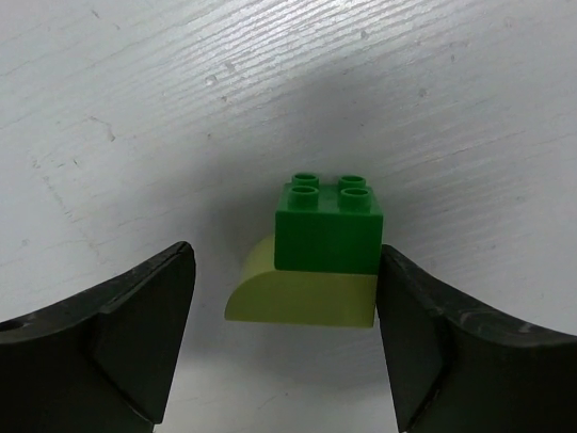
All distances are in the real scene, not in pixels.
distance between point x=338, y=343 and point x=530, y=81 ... 0.12 m
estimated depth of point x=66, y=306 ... 0.09 m
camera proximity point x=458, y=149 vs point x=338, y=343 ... point x=458, y=149
